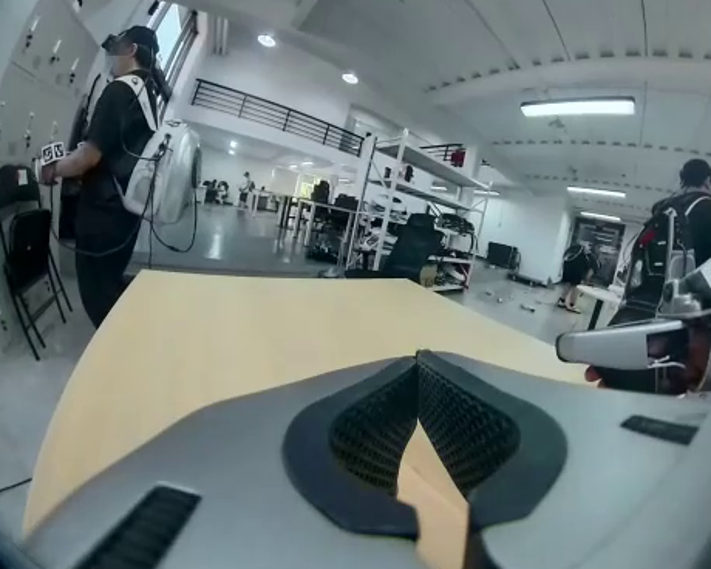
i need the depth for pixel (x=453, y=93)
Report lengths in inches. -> Around 79.9 inches.
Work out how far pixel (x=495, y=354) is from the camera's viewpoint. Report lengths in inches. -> Around 20.3 inches.
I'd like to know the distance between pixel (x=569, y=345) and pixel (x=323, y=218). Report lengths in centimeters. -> About 471.3 centimeters apart.
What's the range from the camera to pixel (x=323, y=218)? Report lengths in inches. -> Pixel (x=323, y=218) sits about 180.4 inches away.
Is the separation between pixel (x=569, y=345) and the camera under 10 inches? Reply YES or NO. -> YES.
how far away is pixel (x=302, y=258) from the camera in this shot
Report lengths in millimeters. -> Its depth is about 2932 millimeters.
